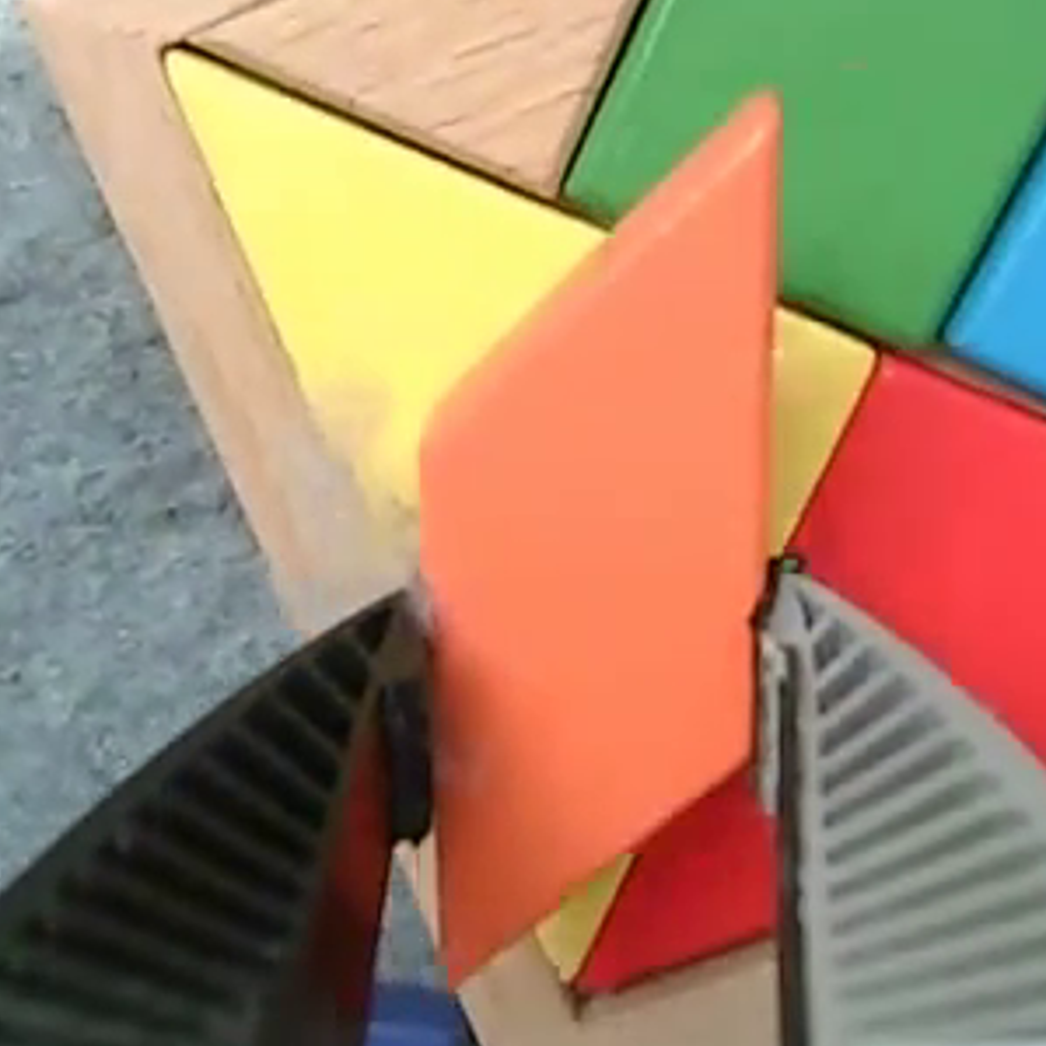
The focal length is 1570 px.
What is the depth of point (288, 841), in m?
0.102
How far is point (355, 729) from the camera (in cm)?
11.3
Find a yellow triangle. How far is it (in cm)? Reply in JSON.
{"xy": [393, 264], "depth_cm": 14.0}
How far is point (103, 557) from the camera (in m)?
0.157
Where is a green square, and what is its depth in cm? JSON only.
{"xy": [914, 36], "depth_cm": 13.4}
